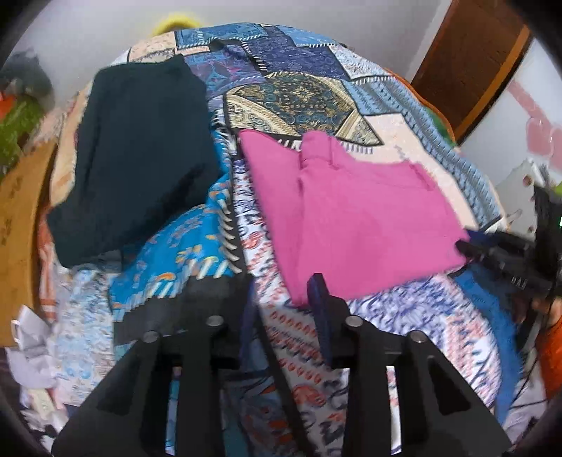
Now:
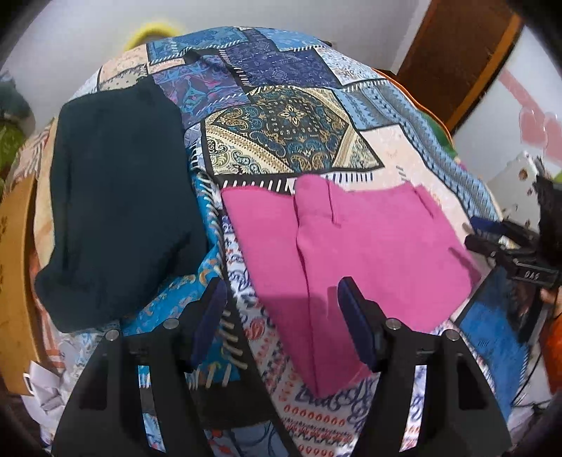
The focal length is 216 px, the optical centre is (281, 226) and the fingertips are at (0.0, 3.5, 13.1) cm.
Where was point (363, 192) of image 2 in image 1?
[362, 162]
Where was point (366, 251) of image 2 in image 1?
[360, 206]
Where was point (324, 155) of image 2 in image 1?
[328, 127]
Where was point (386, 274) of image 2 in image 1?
[378, 226]
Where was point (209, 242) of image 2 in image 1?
[221, 172]
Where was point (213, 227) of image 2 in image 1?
[226, 161]
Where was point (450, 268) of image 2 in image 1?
[443, 232]
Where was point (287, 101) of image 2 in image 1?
[299, 83]
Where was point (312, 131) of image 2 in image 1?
[319, 108]
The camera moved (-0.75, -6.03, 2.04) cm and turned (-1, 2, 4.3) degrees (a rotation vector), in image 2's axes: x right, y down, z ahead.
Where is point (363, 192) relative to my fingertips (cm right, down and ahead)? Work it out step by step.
Match in image 1: (362, 162)
Lens distortion: too large to triangulate
Depth by eye ≈ 24.3 cm
Right of the camera ≈ 9.7 cm
Down from the camera ≈ -4.0 cm
Offset = (right, down, depth) - fingertips = (9.7, -4.0, 24.3) - (0.0, 3.5, 13.1) = (9.7, -7.5, 11.2) cm
Is that point where the fingertips would close? no
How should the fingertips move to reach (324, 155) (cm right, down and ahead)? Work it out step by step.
Match in image 1: (328, 127)
Lens distortion: too large to triangulate
Depth by eye ≈ 25.8 cm
Right of the camera ≈ 5.3 cm
Down from the camera ≈ -8.8 cm
Offset = (right, down, depth) - fingertips = (5.3, -8.8, 25.8) - (0.0, 3.5, 13.1) = (5.3, -12.3, 12.7) cm
Is that point where the fingertips would close? no
